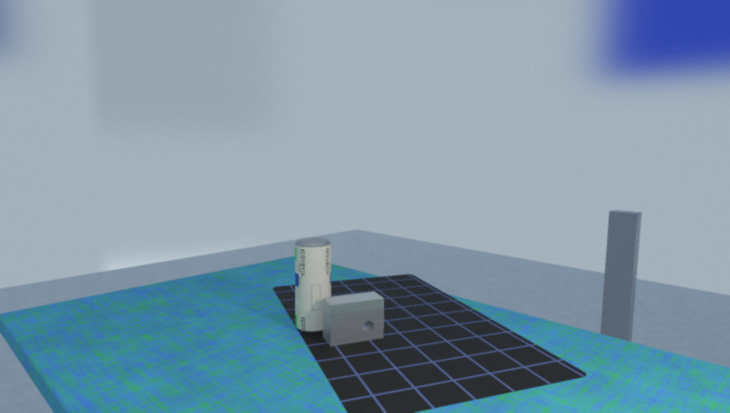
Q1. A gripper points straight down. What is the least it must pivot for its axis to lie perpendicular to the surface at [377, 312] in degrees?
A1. 90

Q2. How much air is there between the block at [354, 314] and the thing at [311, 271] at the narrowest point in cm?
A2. 1.3

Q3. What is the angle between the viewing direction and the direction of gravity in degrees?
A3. 83

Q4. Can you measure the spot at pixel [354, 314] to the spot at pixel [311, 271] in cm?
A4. 8.7

